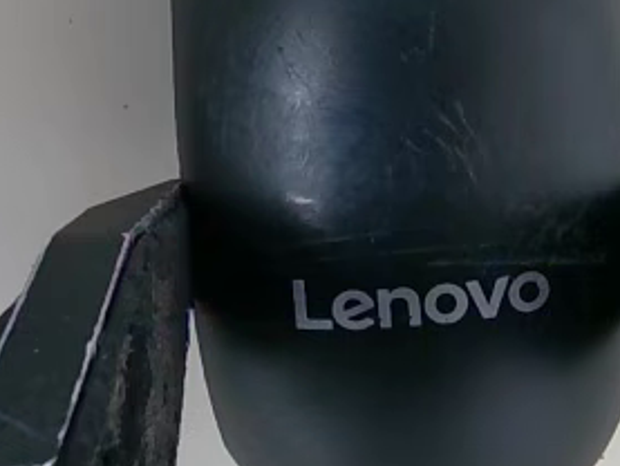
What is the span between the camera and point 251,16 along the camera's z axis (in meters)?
0.095

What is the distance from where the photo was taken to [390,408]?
8.9 cm

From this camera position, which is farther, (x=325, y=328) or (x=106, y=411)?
(x=325, y=328)

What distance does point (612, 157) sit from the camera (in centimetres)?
9.3

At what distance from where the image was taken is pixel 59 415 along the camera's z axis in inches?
2.38

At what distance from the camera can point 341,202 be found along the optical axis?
0.290ft

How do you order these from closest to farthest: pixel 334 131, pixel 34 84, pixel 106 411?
1. pixel 106 411
2. pixel 334 131
3. pixel 34 84

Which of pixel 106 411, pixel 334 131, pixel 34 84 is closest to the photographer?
pixel 106 411

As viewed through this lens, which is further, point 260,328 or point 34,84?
point 34,84

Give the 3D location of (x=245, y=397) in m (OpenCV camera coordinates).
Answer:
(-0.007, 0.017, 0.097)

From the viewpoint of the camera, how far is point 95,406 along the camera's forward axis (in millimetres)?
64

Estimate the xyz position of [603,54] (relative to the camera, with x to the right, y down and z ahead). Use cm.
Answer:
(3.2, -1.9, 9.5)

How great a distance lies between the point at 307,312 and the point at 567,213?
2.8 cm

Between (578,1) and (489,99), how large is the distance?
0.017 metres

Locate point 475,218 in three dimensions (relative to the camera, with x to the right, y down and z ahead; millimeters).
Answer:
(16, -1, 87)

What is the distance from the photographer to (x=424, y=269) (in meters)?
0.087

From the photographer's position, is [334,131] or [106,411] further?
[334,131]

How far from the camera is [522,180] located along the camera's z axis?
0.289 feet

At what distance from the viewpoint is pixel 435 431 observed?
3.52 inches

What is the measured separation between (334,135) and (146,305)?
26mm

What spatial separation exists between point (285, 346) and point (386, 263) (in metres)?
0.014
